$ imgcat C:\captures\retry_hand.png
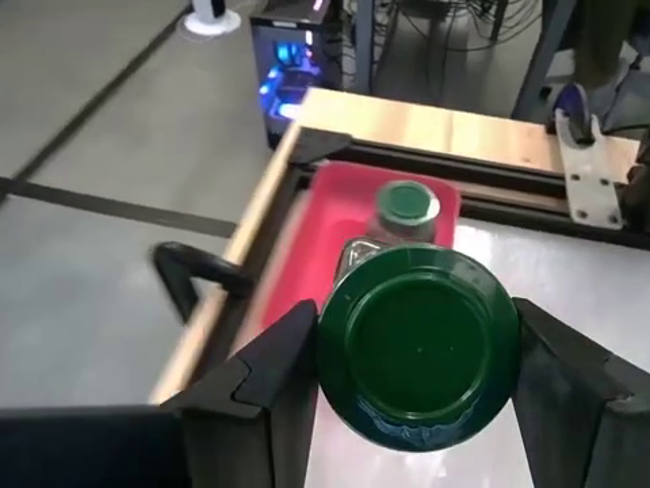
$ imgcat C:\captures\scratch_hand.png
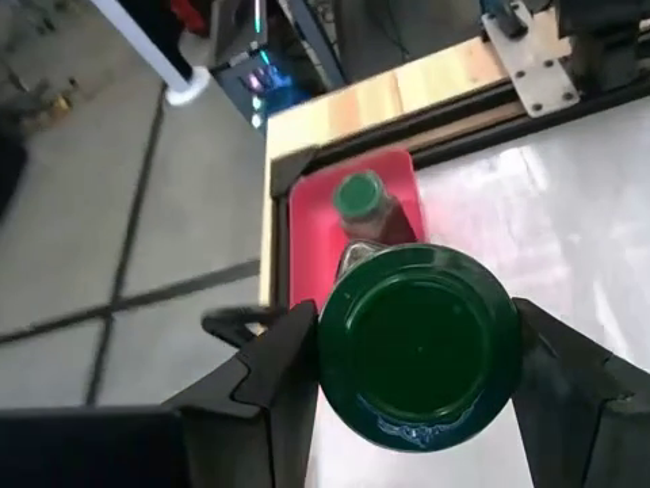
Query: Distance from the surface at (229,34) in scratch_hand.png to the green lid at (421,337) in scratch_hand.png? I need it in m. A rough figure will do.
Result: 1.7
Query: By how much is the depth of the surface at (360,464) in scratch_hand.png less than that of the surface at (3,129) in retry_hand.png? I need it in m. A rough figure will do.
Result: 1.6
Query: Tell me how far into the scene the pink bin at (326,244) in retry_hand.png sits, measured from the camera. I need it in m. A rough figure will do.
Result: 0.4
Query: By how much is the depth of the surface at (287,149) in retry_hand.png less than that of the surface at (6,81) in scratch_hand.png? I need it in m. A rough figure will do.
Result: 3.4
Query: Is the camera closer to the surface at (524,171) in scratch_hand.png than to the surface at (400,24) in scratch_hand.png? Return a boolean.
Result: true
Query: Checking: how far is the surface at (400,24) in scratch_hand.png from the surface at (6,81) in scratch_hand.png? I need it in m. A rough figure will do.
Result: 3.5
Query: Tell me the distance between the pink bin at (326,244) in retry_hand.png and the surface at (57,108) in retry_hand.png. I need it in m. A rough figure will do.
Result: 2.1
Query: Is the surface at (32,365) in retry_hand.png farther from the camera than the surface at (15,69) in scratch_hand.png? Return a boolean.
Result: false
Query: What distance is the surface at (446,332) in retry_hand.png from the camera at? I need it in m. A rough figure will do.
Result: 0.1
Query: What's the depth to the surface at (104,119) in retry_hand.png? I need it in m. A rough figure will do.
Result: 2.0
